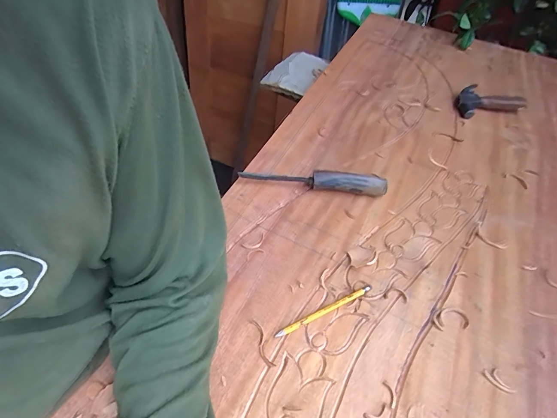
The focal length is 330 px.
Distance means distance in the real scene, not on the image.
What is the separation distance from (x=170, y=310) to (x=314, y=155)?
0.39 metres

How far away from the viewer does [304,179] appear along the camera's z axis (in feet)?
1.81

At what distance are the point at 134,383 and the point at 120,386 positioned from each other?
0.061ft

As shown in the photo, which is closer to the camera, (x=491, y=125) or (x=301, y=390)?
(x=301, y=390)

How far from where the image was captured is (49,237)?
20.0 cm

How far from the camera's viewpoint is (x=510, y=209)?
565mm

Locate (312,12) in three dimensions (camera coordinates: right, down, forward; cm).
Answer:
(12.5, -72.9, 122.5)

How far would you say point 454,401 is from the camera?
0.37m

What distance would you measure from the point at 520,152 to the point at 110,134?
2.399 feet

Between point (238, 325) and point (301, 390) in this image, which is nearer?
point (301, 390)

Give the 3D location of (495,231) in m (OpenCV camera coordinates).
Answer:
(0.348, 0.035, 0.530)

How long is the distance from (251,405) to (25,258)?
0.899 feet

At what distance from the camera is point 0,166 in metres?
0.17

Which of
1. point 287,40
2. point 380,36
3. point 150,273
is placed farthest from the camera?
point 287,40

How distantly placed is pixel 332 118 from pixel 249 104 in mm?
898

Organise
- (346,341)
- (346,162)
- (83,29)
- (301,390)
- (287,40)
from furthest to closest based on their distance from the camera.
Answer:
(287,40) > (346,162) > (346,341) > (301,390) > (83,29)

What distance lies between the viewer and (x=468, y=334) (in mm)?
424

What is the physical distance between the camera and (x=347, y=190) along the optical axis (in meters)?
0.55

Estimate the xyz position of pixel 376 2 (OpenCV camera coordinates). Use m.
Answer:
(0.409, -0.866, 1.383)

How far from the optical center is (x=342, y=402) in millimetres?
366

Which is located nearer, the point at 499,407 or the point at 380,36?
the point at 499,407

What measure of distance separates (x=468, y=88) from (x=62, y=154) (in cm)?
82.4

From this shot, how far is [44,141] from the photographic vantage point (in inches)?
6.87
